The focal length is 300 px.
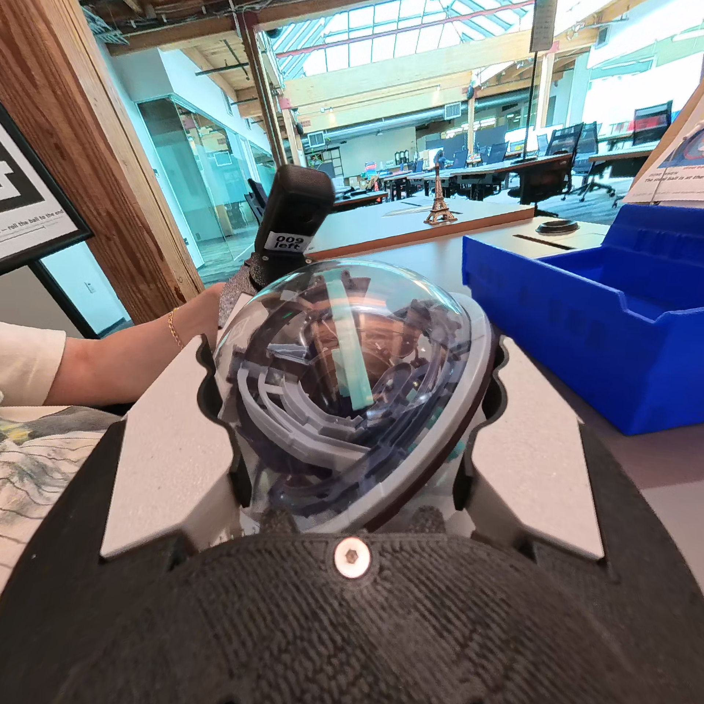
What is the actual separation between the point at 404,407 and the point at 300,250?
216 mm

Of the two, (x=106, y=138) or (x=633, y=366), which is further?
(x=106, y=138)

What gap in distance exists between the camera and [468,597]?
45mm

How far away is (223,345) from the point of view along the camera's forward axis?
145 millimetres

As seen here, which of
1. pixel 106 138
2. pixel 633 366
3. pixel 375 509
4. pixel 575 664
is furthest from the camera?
pixel 106 138

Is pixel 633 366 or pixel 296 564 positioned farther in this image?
pixel 633 366

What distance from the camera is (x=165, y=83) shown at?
422.7cm

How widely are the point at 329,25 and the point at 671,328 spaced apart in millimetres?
7247

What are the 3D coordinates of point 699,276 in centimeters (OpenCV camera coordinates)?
(36.4, -7.9, 30.9)

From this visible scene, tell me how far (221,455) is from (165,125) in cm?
634.5

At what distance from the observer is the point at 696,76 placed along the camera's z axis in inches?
150.44

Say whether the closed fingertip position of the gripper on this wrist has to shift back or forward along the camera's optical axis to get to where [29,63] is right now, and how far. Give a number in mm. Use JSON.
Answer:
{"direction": "forward", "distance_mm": 447}

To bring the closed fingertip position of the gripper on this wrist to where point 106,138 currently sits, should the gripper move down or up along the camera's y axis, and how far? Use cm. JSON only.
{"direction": "up", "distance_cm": 47.8}

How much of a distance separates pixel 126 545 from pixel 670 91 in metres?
6.869

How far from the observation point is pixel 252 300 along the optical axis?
0.516ft

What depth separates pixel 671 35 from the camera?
431.8 centimetres

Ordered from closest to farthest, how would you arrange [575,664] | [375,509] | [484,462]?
[575,664], [484,462], [375,509]

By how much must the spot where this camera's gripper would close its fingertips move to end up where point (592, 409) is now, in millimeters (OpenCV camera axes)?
(194, 61, 85)

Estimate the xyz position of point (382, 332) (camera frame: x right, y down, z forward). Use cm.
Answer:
(1.3, -0.8, 12.9)

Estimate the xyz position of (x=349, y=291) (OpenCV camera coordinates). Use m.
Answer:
(-0.001, -0.029, 0.141)

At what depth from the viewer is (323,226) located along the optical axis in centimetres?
141.1

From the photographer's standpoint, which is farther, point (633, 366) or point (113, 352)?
point (113, 352)

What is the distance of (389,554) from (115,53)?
640.8cm

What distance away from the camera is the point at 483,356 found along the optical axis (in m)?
0.115

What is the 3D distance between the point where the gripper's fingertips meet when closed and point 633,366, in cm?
18.4

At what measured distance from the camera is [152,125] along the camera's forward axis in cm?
449.1

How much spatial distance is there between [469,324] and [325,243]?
3.062ft
